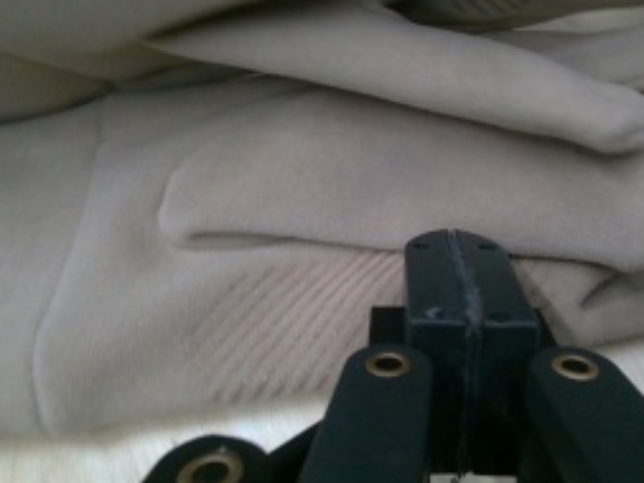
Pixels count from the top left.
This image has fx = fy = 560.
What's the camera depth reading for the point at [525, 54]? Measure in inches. Estimated at 3.6 in.
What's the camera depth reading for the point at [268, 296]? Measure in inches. Estimated at 4.1 in.
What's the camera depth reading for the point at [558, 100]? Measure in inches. Estimated at 3.4 in.
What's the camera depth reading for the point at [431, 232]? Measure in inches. Estimated at 3.8 in.
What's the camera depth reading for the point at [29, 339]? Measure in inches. Estimated at 4.5 in.
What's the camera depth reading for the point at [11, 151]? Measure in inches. Estimated at 6.3 in.
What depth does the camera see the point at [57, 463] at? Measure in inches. Its depth is about 4.1 in.
